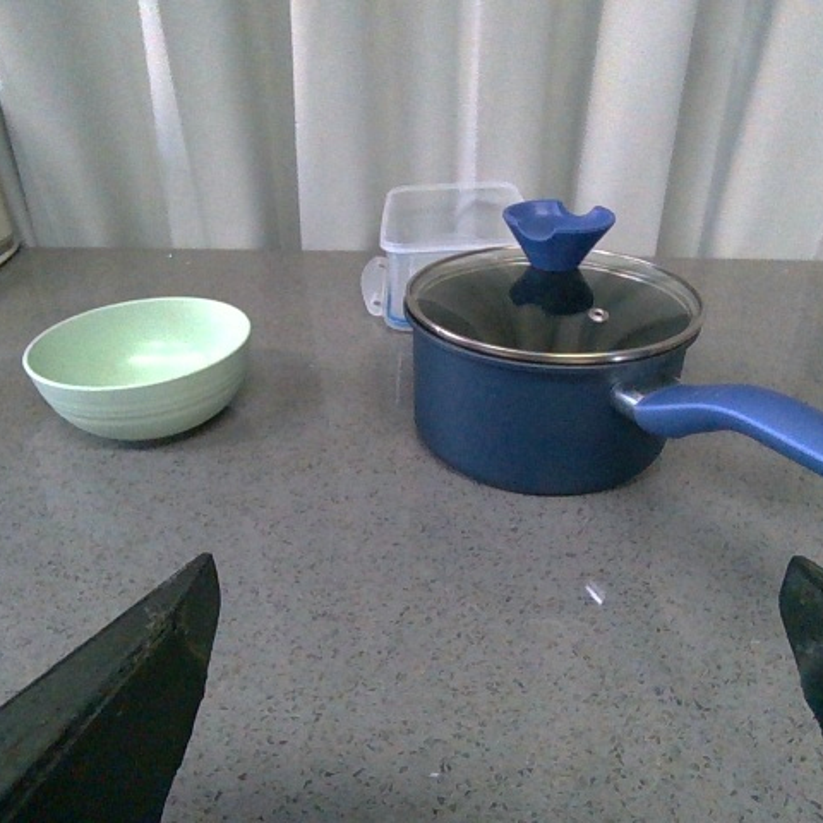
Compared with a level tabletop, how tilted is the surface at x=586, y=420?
85 deg
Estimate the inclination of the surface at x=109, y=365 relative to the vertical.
31 deg
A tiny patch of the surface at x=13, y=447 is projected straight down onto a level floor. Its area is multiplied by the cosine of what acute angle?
0 deg
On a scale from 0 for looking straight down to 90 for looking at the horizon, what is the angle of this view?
59 deg
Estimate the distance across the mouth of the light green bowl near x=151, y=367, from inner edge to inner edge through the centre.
13 centimetres
